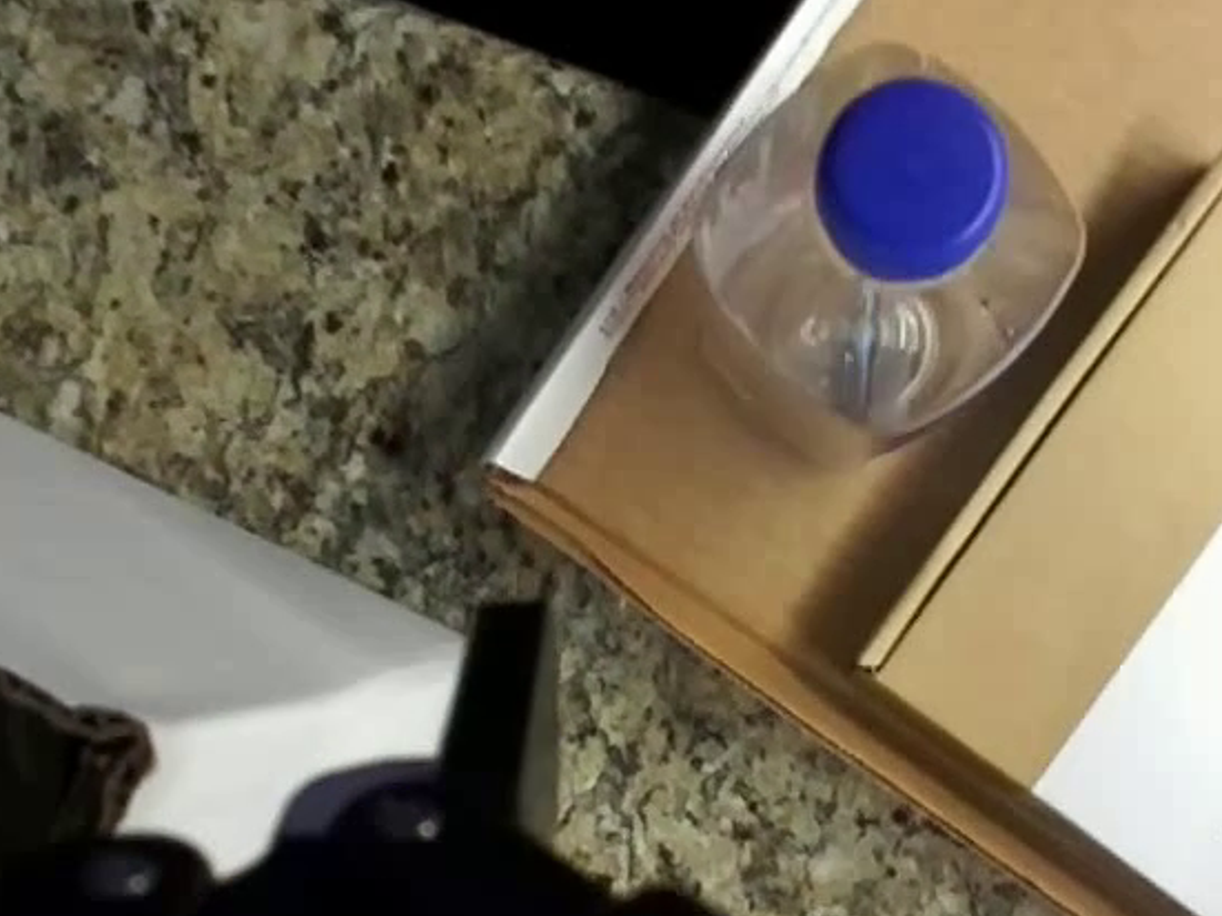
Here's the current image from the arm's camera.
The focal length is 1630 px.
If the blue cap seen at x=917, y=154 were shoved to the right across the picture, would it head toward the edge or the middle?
the edge

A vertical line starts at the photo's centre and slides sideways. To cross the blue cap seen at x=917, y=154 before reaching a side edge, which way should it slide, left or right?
right

